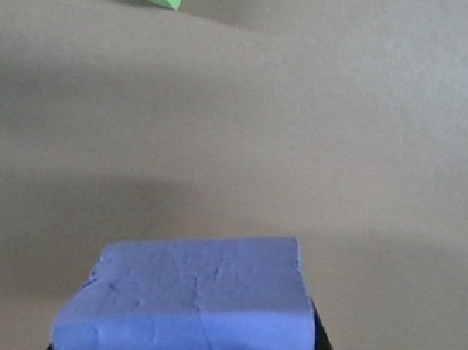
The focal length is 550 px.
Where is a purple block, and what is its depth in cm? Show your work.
Location: (184, 342)
Edges: (53, 347), (313, 347)
Span in the image = 313 - 53 = 260 px
Real span ≈ 6.1 cm
Distance = focal length · real span / span in the image = 550 · 6.1 / 260 = 12.9 cm
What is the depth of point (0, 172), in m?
0.275
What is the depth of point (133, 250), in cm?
17.2
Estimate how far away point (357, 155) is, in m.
0.261
